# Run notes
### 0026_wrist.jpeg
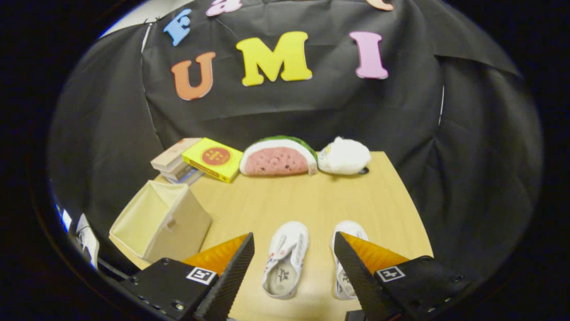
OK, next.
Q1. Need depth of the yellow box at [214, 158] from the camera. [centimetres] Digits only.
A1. 67

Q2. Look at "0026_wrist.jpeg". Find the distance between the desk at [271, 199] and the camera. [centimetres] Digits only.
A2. 53

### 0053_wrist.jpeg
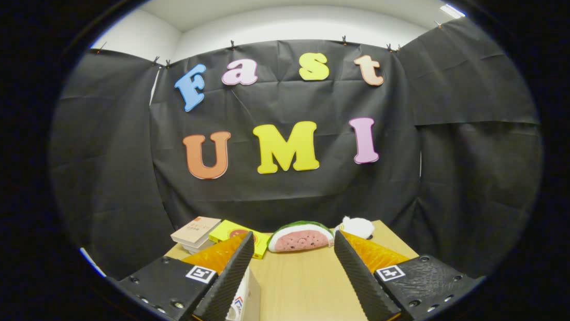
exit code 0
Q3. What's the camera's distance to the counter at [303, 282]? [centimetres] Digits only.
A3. 44

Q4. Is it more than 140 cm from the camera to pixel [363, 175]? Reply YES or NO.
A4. NO

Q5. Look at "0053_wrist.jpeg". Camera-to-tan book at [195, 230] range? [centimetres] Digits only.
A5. 69

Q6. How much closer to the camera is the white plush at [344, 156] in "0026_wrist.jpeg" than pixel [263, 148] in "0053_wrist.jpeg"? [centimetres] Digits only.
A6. 39

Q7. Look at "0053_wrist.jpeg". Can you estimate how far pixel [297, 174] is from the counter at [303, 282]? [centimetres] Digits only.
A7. 66

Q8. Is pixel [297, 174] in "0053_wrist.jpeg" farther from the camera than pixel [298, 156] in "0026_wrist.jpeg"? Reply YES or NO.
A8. YES

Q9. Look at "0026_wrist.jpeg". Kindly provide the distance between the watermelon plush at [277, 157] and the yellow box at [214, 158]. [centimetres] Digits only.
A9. 29

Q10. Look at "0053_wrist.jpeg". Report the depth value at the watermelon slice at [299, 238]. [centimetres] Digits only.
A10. 64

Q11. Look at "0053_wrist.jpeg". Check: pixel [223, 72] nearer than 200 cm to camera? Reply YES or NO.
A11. YES

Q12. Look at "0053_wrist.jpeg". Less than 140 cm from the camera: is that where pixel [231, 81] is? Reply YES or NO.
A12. YES

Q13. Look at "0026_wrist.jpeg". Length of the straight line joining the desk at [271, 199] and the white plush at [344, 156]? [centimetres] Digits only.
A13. 29

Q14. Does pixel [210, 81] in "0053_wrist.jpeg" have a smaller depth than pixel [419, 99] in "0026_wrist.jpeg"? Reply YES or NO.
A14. NO

